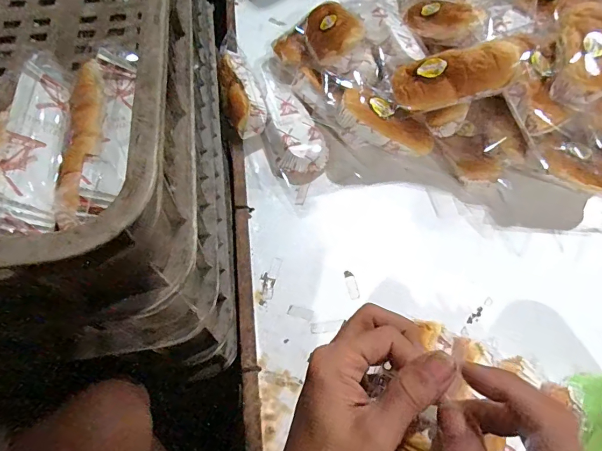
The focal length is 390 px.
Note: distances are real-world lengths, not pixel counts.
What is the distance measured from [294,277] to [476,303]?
0.764 feet

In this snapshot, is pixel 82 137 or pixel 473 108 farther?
pixel 473 108

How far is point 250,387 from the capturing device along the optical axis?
1.442 ft

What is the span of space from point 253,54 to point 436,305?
0.516 m

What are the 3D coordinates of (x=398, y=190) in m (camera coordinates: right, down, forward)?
(0.143, -0.051, 0.571)

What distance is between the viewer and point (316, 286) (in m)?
0.500

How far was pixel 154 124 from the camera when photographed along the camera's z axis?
8.06 inches

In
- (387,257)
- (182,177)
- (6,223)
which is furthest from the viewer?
(387,257)

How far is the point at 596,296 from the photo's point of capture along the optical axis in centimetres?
49.6

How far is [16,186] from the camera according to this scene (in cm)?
20.4

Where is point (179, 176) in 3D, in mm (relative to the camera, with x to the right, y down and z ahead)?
(-88, -36, 287)

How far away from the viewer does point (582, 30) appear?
49.9cm

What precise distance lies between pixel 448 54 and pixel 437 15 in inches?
5.62

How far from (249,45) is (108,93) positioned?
0.516 meters

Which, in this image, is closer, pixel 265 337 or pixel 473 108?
pixel 265 337

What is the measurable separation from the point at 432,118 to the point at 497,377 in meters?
0.436

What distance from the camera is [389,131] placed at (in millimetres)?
534

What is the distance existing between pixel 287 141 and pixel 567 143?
0.365m

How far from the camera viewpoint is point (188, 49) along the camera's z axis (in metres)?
0.354

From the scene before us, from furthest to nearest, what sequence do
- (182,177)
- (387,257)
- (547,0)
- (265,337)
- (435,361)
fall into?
(547,0) → (387,257) → (265,337) → (182,177) → (435,361)

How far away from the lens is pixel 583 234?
1.809ft

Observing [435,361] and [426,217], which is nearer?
[435,361]

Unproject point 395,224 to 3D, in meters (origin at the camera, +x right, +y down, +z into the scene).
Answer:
(0.131, -0.001, 0.543)
